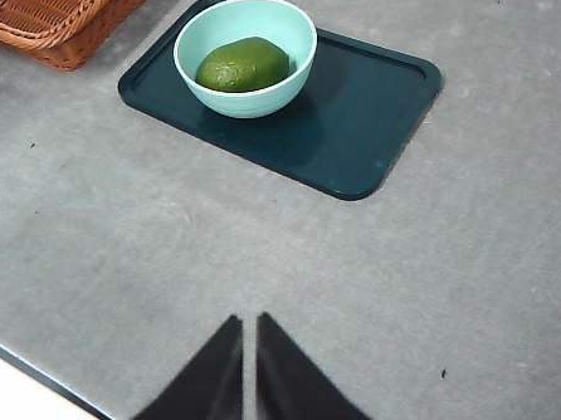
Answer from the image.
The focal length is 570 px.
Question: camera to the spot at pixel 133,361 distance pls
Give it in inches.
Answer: 15.3in.

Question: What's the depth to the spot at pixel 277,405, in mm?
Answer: 91mm.

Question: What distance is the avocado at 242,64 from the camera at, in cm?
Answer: 46.4cm.

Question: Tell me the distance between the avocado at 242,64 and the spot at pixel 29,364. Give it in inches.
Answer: 11.0in.

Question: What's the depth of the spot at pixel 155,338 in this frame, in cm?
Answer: 39.6cm.

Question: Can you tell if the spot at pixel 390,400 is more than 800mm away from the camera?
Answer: No.

